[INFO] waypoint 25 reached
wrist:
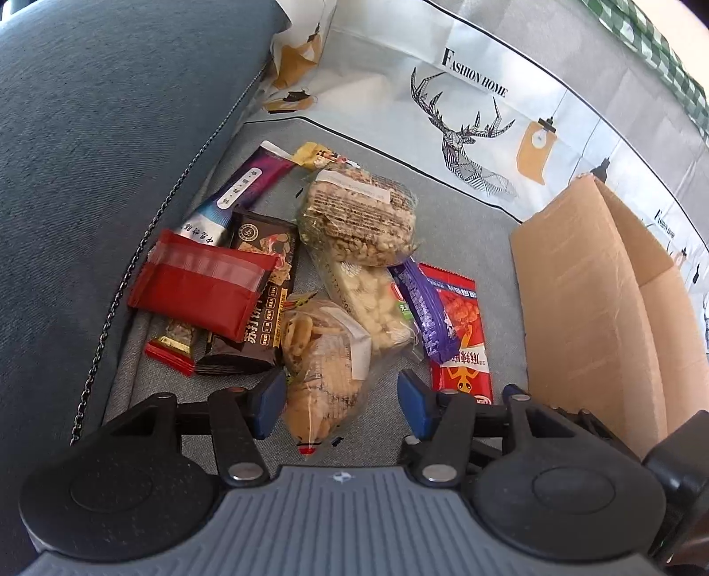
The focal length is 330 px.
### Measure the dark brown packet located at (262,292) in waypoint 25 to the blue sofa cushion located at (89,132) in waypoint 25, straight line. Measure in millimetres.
132 mm.

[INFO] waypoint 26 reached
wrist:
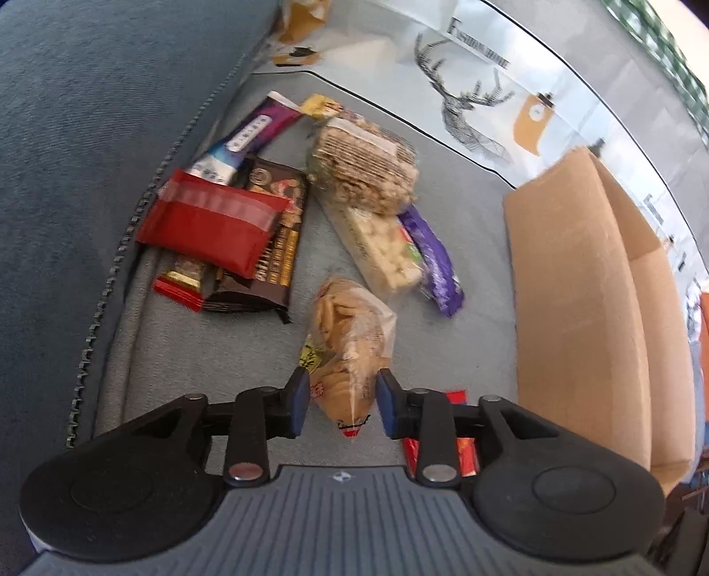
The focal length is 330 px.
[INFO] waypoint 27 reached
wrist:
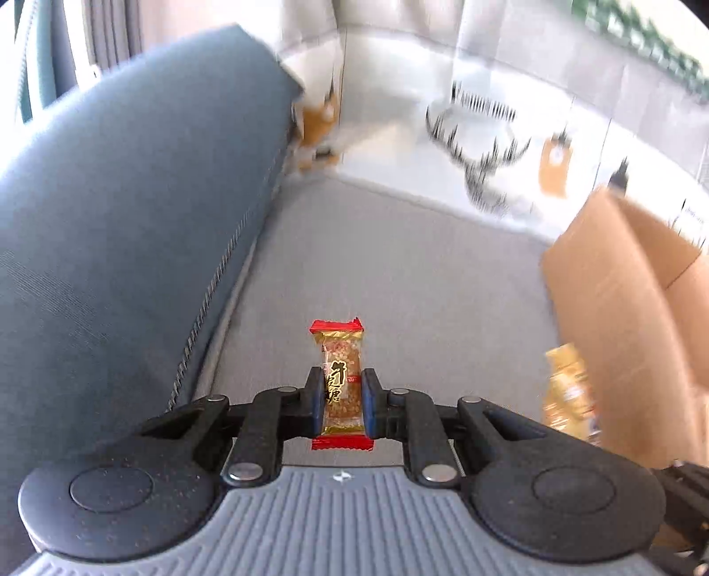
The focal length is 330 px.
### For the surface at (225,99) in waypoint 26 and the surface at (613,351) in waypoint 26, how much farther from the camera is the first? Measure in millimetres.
50 mm.

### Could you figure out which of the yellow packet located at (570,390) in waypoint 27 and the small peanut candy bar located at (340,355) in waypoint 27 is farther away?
The yellow packet.

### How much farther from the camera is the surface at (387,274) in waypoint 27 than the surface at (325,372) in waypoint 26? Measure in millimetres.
161 mm.

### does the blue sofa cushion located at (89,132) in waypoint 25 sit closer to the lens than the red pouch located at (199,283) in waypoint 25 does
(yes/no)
Yes.

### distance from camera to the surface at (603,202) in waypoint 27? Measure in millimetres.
241 mm.

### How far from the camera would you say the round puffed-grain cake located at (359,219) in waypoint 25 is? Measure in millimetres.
210 mm.

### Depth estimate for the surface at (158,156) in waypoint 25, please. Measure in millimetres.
150 mm.

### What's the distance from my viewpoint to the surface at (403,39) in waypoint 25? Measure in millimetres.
338 mm.

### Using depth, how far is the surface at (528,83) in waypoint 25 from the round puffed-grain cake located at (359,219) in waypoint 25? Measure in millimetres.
433 mm.

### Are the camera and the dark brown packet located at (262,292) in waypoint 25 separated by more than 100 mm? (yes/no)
Yes.

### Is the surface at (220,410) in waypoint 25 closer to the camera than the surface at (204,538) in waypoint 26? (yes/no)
No.

